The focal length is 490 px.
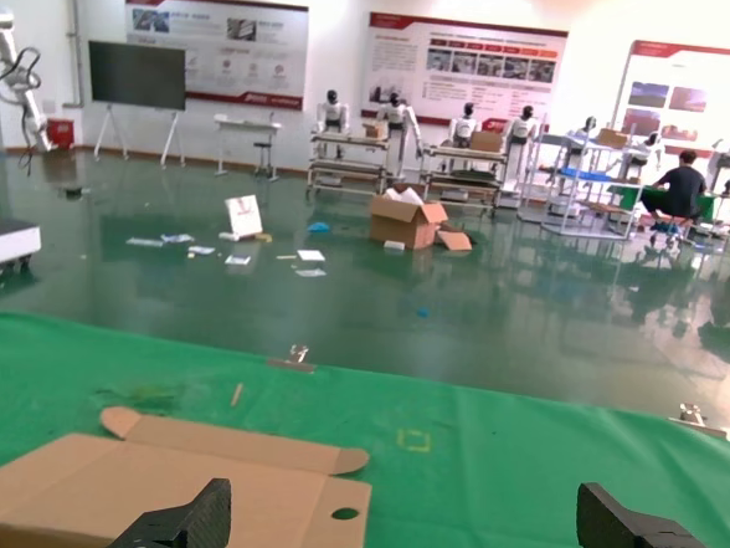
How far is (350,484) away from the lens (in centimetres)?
48.6

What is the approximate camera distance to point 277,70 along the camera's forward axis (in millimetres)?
7006

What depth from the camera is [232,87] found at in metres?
7.129

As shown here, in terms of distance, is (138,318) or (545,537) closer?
(545,537)

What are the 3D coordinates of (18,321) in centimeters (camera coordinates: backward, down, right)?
(-77.6, 7.5, -55.2)

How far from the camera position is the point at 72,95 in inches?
284.03

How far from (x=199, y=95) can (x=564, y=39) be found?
204.43 inches

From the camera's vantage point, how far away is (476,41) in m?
6.724

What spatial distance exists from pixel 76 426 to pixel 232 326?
2206 millimetres

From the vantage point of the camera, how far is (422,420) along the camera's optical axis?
63.3 centimetres

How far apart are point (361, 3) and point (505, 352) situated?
18.817 ft

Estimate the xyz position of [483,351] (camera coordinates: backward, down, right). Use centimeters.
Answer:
(-279.2, 44.6, 68.6)

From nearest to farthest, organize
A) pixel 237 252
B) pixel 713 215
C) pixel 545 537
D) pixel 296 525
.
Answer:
pixel 296 525, pixel 545 537, pixel 237 252, pixel 713 215

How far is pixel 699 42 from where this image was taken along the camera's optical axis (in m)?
6.220

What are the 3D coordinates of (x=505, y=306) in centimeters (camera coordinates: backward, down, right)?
(-356.0, 23.9, 103.8)

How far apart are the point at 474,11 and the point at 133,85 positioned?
16.124 ft

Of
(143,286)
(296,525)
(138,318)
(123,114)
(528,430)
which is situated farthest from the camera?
(123,114)

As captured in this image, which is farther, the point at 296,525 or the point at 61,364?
the point at 61,364

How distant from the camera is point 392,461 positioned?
0.547 m

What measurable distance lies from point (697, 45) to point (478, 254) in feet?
14.517

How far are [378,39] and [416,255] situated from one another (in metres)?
3.818

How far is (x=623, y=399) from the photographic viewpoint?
244.7 cm

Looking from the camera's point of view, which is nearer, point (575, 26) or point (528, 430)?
point (528, 430)
